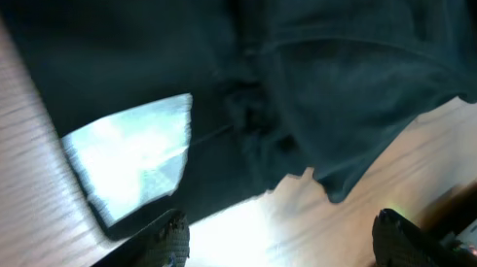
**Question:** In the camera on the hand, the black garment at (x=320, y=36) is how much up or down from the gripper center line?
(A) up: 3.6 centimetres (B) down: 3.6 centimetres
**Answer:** A

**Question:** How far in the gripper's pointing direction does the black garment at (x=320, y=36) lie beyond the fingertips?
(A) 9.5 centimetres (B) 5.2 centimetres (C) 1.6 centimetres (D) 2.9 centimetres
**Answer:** A

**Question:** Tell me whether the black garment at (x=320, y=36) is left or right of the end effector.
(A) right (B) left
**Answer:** A

